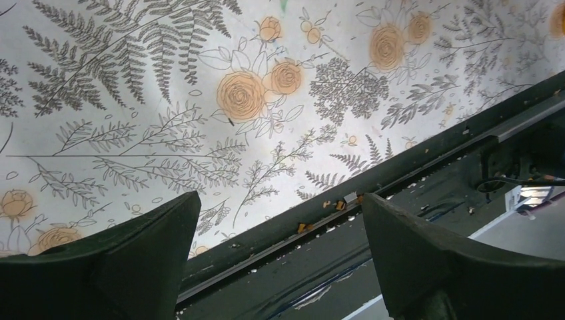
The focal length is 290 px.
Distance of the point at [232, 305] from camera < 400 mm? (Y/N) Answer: Y
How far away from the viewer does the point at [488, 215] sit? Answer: 383 mm
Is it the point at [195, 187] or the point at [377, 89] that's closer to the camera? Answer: the point at [195, 187]
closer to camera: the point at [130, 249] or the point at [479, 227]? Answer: the point at [130, 249]
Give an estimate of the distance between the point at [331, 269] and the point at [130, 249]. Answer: 263 mm
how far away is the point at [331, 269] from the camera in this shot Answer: 309 mm
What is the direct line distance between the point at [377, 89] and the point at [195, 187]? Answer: 191 mm
